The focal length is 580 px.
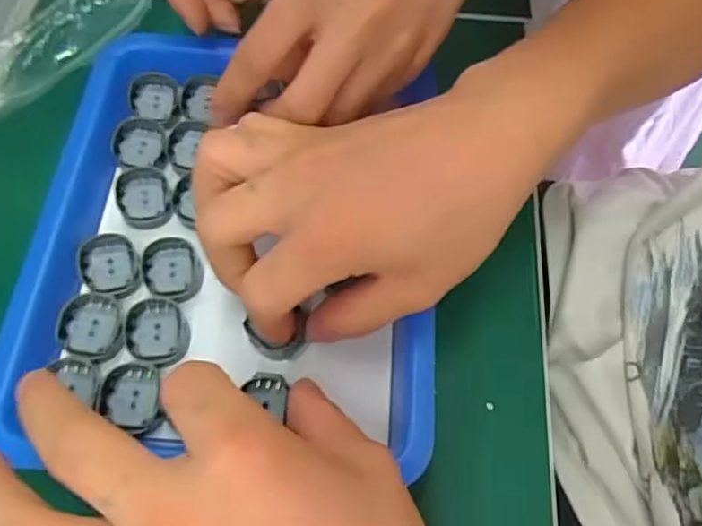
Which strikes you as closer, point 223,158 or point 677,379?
point 223,158

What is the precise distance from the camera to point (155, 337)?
0.819 ft

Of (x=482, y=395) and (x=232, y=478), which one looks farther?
(x=482, y=395)

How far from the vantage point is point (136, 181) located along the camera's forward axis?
282 mm

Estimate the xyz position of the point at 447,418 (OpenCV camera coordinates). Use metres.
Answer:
(0.041, 0.066, 0.247)

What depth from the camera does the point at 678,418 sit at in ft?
0.939

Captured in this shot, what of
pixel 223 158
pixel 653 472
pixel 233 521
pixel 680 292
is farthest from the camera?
pixel 680 292

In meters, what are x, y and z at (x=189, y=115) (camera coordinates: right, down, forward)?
(-0.085, -0.078, 0.303)

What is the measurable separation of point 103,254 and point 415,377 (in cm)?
15.1

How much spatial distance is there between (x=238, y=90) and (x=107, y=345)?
122 mm

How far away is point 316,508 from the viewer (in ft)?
0.493

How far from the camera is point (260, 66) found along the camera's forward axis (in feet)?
0.769

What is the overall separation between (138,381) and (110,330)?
26 millimetres

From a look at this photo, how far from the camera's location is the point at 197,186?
0.221 metres

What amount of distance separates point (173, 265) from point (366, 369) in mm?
100

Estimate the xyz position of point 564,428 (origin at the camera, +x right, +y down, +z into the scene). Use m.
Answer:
(0.123, 0.096, 0.333)

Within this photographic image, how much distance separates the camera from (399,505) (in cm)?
17.1

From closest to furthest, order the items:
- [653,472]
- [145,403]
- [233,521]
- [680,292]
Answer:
[233,521]
[145,403]
[653,472]
[680,292]

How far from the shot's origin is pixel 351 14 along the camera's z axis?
0.219 metres

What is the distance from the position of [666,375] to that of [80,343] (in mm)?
286

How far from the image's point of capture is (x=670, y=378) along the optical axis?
0.299 meters

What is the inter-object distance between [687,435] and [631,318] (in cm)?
6.8

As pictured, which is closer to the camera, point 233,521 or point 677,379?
point 233,521
